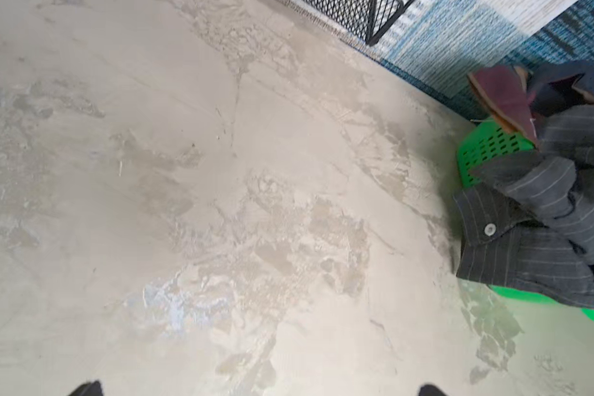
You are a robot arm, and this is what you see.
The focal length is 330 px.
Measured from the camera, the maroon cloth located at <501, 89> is 34.5 centimeters away.
